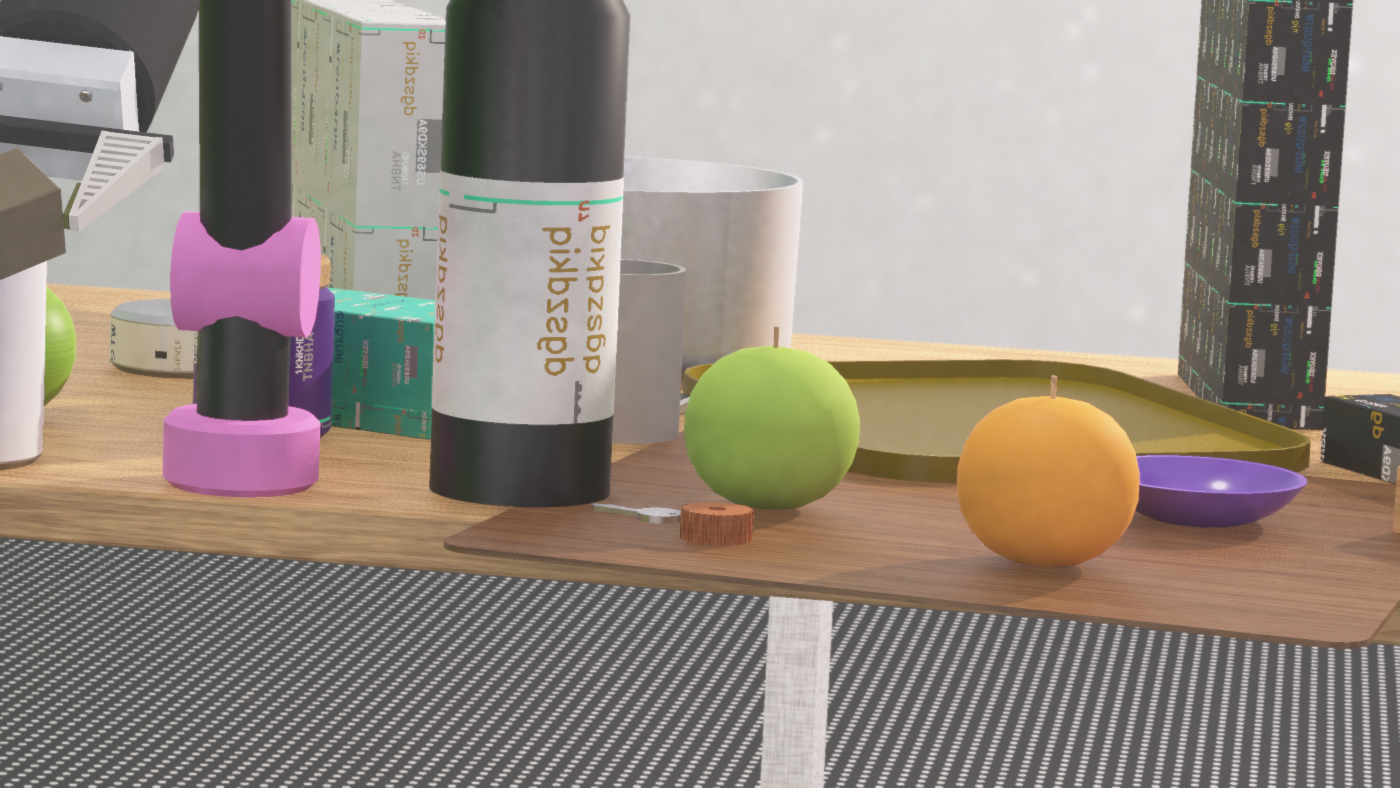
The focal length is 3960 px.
* **the spot at (x=125, y=660) vs the key @ (x=642, y=513) farther:** The spot at (x=125, y=660)
* **the bowl @ (x=1212, y=490) distance to camera:** 197 cm
* **the gear @ (x=716, y=523) depth value:** 181 cm
* **the spot at (x=5, y=37) depth from viewpoint:** 148 cm
* **the spot at (x=128, y=699) camera depth:** 477 cm
* **depth reading for the spot at (x=844, y=390):** 189 cm
* **greater camera distance (the spot at (x=318, y=594), the spot at (x=1218, y=411)):** The spot at (x=318, y=594)
